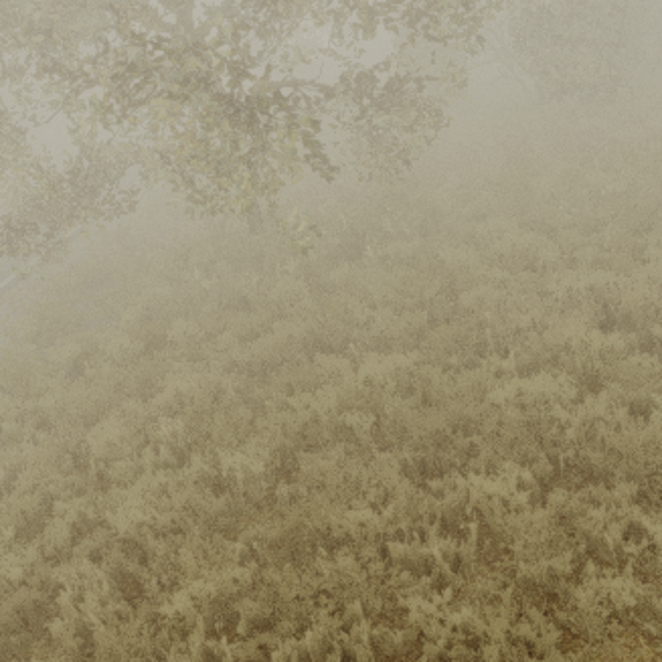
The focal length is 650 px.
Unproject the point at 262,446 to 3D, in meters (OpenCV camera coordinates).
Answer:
(-0.71, 1.18, 6.57)

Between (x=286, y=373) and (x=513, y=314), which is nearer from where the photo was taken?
(x=286, y=373)

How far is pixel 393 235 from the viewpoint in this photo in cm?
1197

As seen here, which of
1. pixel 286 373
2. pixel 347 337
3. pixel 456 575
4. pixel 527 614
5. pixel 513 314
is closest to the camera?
pixel 527 614

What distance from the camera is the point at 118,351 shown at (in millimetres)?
9431

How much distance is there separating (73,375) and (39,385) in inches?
43.6

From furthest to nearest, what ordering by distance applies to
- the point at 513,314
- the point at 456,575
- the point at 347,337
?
1. the point at 347,337
2. the point at 513,314
3. the point at 456,575

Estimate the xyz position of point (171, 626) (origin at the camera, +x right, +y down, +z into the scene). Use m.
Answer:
(-1.30, 2.40, 5.19)

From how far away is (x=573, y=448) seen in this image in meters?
6.11

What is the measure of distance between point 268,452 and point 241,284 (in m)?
5.38

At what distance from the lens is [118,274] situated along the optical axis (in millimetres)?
13494

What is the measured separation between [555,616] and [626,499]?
1.18m

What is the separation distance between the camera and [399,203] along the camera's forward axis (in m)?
14.6

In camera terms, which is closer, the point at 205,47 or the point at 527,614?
the point at 527,614

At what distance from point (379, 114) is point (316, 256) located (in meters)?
2.89

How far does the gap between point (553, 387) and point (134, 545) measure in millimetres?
4259

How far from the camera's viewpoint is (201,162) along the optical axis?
9.59 metres

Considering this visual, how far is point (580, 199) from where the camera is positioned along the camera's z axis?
12185mm

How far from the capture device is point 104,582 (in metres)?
5.39

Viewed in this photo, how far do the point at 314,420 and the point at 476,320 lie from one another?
2465mm

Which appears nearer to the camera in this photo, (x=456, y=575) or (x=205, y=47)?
(x=456, y=575)

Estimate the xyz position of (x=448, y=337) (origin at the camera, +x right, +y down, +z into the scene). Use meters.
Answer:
(1.37, 0.08, 7.64)

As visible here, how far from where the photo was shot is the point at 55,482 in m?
7.04
